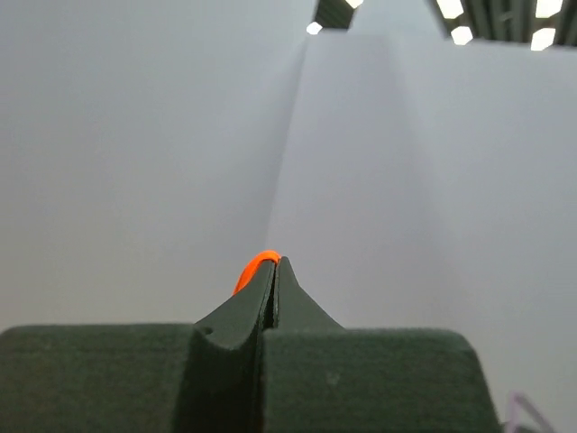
Which of the two, point [264, 165] or point [470, 305], is further from the camera? point [264, 165]
Which is farther away in this picture, point [552, 152] or point [294, 201]? point [294, 201]
Let me know the depth of point [34, 188]. (Unit: centimeters) Number only. 51.6
Please tell me the depth of point [47, 54] as seen from the camera. (Unit: centimeters) Number only. 50.4
Please give distance of point [552, 152] from point [264, 165]. (Unit: centimeters) Number only. 53.4
quick q: point [93, 244] under 34 cm from the cam? Nope
